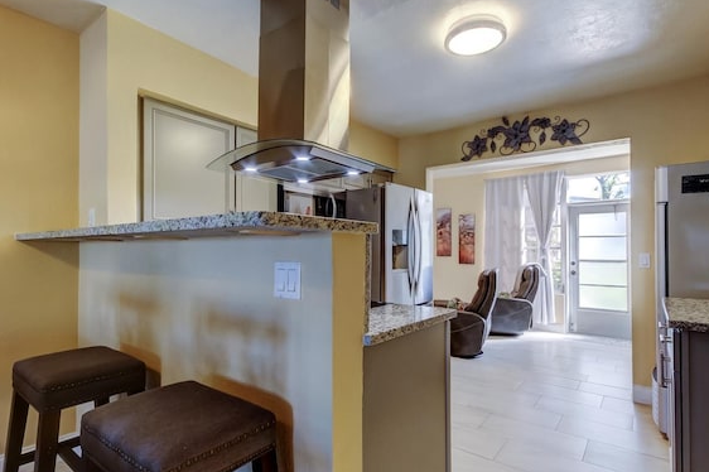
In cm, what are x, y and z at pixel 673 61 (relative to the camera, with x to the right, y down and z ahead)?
(226, -124, 259)

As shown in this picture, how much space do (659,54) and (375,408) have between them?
3.02m

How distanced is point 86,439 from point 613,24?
3133 millimetres

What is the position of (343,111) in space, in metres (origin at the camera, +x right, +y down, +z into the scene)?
(-0.06, -0.73, 2.19)

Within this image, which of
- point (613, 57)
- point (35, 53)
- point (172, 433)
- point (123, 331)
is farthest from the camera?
point (613, 57)

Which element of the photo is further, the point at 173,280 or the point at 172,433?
the point at 173,280

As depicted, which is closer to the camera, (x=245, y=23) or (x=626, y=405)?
(x=245, y=23)

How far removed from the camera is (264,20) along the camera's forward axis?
206 cm

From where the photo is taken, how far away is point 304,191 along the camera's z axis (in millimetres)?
3440

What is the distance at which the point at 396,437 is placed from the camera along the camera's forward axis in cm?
130

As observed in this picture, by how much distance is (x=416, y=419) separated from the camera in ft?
4.60

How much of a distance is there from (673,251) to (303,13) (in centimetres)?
241

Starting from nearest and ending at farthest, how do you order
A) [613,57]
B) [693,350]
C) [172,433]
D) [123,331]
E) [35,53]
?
[172,433], [693,350], [123,331], [35,53], [613,57]

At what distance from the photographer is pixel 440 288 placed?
6.66 meters

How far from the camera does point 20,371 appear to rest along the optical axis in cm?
145

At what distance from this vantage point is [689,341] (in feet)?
4.32

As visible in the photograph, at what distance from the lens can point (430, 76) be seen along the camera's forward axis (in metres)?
2.89

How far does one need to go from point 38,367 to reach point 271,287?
1.01 meters

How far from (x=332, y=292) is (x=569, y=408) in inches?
106

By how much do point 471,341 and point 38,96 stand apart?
415cm

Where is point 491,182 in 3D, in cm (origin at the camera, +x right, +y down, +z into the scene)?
(225, -88, 605)

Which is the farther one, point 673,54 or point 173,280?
point 673,54

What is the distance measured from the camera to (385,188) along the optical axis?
3.76 meters
